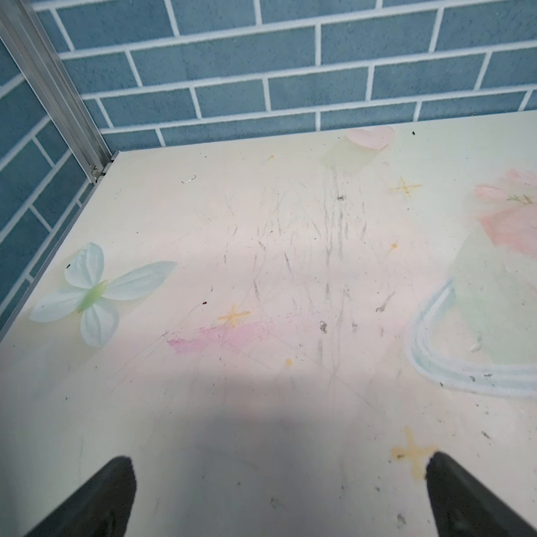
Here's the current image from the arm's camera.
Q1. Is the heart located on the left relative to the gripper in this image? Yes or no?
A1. no

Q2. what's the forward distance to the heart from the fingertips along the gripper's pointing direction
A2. About 31.1cm, forward only.

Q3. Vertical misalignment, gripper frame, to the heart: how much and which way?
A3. Nudge it 6.7cm up.

